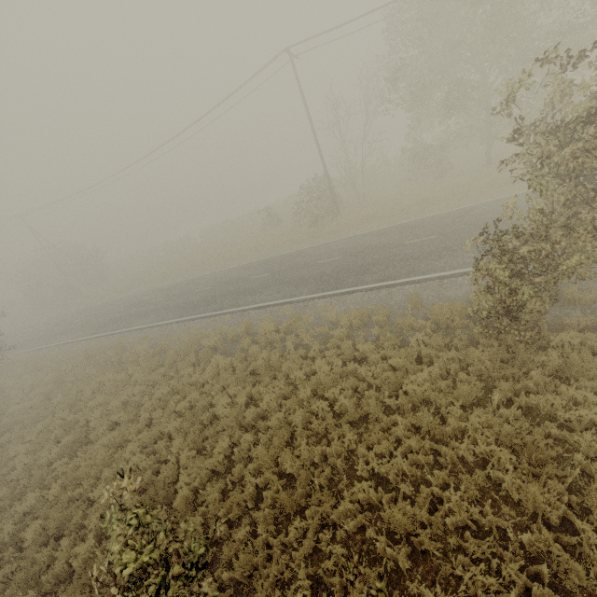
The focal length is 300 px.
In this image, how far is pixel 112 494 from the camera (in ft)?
11.5

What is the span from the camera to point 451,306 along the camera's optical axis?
9.61m

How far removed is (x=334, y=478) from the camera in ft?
23.2

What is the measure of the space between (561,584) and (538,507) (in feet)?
3.18

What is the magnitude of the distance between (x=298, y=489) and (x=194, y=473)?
11.0 feet

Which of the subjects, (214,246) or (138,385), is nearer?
(138,385)

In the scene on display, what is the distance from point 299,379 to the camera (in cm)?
1047

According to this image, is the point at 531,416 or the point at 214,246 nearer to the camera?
the point at 531,416

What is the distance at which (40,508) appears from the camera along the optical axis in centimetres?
964

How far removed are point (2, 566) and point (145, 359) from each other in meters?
8.32

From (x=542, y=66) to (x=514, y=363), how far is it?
658 centimetres

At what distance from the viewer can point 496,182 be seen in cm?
1834

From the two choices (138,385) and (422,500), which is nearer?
(422,500)

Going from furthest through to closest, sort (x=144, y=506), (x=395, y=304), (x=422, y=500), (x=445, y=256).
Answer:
(x=445, y=256), (x=395, y=304), (x=422, y=500), (x=144, y=506)

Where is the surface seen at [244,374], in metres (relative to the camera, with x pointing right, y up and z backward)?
(-2.01, -2.86, -11.21)

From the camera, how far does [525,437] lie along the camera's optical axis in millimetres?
5691

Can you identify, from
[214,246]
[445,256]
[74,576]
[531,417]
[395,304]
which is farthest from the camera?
[214,246]

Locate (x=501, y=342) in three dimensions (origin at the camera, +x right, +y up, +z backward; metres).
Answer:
(5.61, -1.22, -8.25)

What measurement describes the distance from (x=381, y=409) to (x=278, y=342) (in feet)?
19.1

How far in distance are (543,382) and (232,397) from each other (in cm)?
874

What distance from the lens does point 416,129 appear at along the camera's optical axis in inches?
934

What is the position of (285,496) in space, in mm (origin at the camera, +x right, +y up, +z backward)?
(-276, -4345, -6543)
